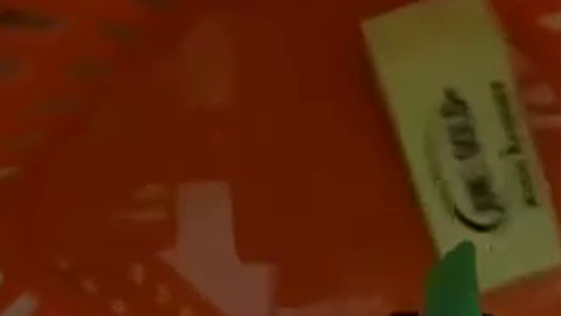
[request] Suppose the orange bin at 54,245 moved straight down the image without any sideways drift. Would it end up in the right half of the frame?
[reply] No
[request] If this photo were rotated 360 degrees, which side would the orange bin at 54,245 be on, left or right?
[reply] Left
